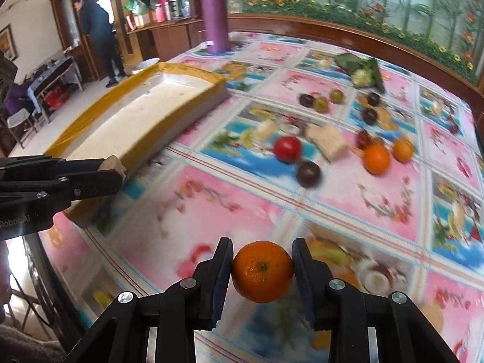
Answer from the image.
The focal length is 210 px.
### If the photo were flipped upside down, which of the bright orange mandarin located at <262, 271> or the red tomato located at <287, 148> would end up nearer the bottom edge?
the red tomato

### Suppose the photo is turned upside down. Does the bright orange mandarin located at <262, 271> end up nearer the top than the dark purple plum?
yes

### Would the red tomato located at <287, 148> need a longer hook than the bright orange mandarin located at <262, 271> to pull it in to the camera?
yes

